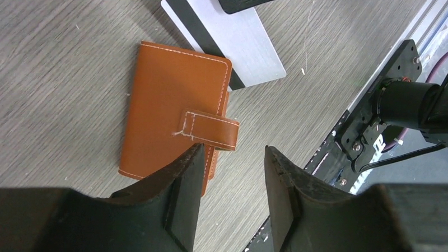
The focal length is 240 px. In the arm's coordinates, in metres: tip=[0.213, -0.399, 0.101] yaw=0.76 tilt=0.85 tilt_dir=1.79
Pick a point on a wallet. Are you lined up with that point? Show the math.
Wallet: pixel (177, 119)
Where the gripper would land if lowered straight down: (216, 139)
Offset right in the image ≈ -0.022 m
Offset up in the image ≈ 0.013 m
Image right, in the arm's axes = (cos(yaw), sin(yaw)) = (cos(0.76), sin(0.76)) = (0.725, 0.689)
Image up, in the arm's axes = (-sin(yaw), cos(yaw)) = (-0.689, 0.725)
Move = offset right · image right + offset up · image up = -0.022 · (0.725, 0.689) + 0.013 · (-0.689, 0.725) = (-0.025, -0.006) m
Goal = tip + move = (0.213, -0.399) + (-0.025, -0.006) = (0.188, -0.405) m
Length of the move = √((-0.025)² + (-0.006)²) = 0.026 m
Lined up (within 0.02 m)? 0.026 ≥ 0.02, so no
